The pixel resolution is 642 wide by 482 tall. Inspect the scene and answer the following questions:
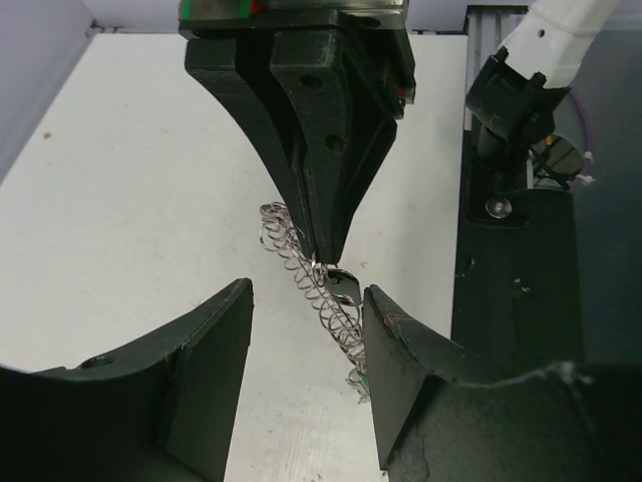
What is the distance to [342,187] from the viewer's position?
17.4 centimetres

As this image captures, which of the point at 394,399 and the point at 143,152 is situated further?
the point at 143,152

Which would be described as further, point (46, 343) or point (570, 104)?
point (570, 104)

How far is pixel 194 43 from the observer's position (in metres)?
0.132

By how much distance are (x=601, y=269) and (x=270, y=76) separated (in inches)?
18.07

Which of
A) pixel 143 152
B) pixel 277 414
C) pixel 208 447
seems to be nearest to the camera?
pixel 208 447

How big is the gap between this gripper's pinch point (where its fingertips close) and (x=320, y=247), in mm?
50

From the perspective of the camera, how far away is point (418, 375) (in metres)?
0.070

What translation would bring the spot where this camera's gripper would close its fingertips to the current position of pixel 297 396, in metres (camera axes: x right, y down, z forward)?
(-0.018, 0.145, 0.275)

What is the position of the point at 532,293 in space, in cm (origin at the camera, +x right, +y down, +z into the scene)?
(23.9, 5.4, 44.0)

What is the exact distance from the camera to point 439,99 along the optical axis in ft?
1.902

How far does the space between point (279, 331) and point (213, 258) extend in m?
0.135

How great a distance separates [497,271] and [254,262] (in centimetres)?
29.3

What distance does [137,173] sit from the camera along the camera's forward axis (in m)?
0.595

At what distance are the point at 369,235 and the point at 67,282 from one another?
408mm

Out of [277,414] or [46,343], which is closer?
[277,414]

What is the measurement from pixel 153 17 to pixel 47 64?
21.6 cm

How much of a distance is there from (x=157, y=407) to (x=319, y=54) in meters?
0.100

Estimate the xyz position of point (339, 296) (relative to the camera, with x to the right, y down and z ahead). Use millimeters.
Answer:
(12, 29, 223)

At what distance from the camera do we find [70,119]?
0.668 m

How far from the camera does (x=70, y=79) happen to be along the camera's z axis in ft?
2.351

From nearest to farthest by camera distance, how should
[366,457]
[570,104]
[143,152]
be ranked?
[366,457] → [570,104] → [143,152]

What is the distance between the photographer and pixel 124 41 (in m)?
0.746

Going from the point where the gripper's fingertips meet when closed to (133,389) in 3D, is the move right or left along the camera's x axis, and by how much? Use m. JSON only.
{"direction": "left", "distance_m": 0.022}

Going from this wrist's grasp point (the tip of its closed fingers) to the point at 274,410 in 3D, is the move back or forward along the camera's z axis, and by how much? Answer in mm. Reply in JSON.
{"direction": "forward", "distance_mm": 271}

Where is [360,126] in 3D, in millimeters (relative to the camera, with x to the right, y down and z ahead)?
(18, -52, 170)

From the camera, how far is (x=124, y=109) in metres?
0.661
